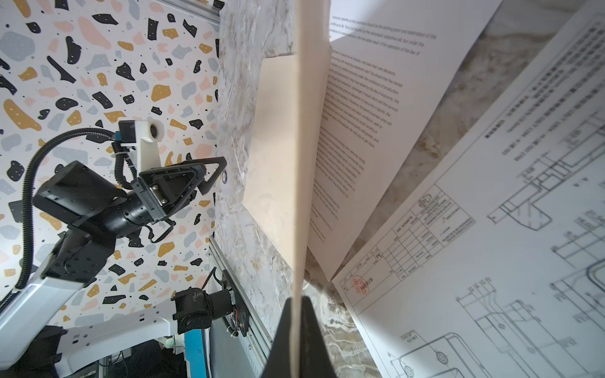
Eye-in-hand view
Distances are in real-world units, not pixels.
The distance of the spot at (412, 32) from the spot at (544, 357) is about 24 cm.
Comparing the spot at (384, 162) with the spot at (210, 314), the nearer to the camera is the spot at (384, 162).
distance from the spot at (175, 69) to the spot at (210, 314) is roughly 69 cm
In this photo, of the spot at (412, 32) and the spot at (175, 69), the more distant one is the spot at (175, 69).
